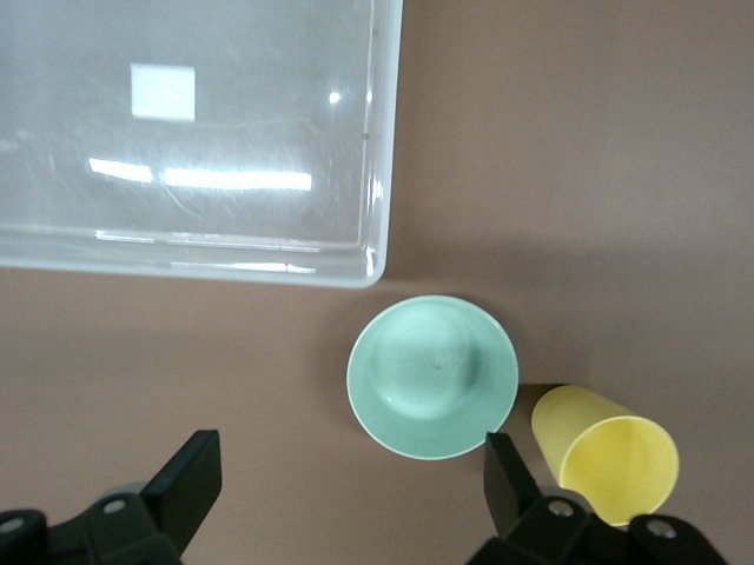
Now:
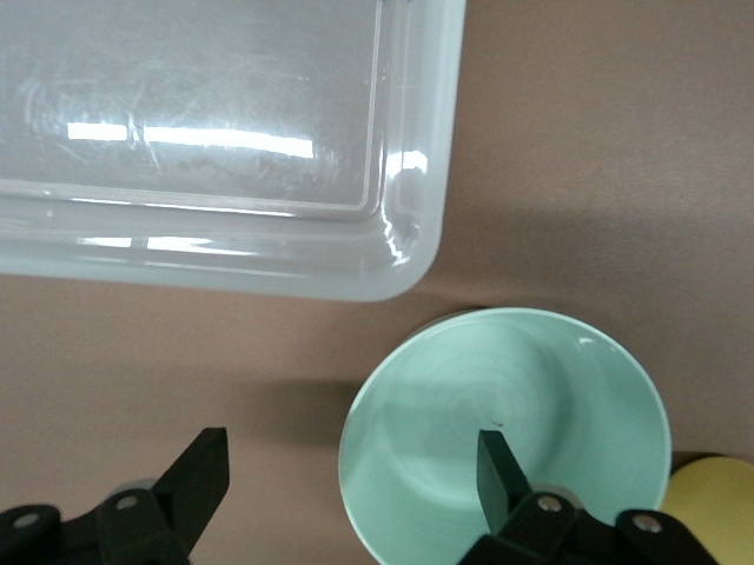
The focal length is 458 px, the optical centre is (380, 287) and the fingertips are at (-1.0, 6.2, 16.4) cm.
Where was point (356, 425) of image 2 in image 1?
[355, 364]
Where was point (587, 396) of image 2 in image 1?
[485, 350]
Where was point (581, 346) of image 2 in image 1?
[479, 321]
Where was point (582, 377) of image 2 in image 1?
[482, 339]
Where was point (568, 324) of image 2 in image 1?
[469, 307]
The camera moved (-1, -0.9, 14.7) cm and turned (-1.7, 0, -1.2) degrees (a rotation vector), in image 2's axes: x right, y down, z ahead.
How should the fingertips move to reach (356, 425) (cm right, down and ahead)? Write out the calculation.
Match in image 1: (355, 364)
Lens distortion: small
Without the rotation = (355, 364) rotated by (1.7, 0, 1.2) degrees = (354, 350)
Shift in y = 350 - 425 = -75 px
Pixels from centre = 350 - 287 = 63 px
Depth = (focal length · move down - pixels from centre · move ahead) / shift = (458 · (-0.9) - 63 · 14.7) / (-75) = (-412.2 - 926.1) / (-75) = -1338.3 / (-75) = 17.8 cm
Right of the camera = (x - centre x) · depth / focal length = (356 - 380) · 17.8 / 458 = -0.9 cm
Down from the camera = (y - centre y) · depth / focal length = (425 - 287) · 17.8 / 458 = 5.4 cm
Offset = (right, down, depth) - fingertips = (-0.9, 5.4, 17.8) - (-1.0, 6.2, 16.4) = (0.1, -0.8, 1.4) cm
Between the fingers? no
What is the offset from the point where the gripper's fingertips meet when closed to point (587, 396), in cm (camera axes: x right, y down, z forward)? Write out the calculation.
Match in image 1: (485, 350)
Lens distortion: small
Without the rotation = (485, 350) rotated by (1.7, 0, 1.2) degrees = (483, 338)
Shift in x = 483 - 587 = -104 px
Pixels from centre = 483 - 380 = 103 px
Depth = (focal length · move right - pixels from centre · move ahead) / shift = (458 · (-1) - 103 · 14.7) / (-104) = (-458 - 1514.1) / (-104) = -1972.1 / (-104) = 19.0 cm
Right of the camera = (x - centre x) · depth / focal length = (587 - 380) · 19.0 / 458 = 8.6 cm
Down from the camera = (y - centre y) · depth / focal length = (396 - 287) · 19.0 / 458 = 4.5 cm
Offset = (right, down, depth) - fingertips = (8.6, 4.5, 19.0) - (-1.0, 6.2, 16.4) = (9.6, -1.7, 2.6) cm
Between the fingers? no
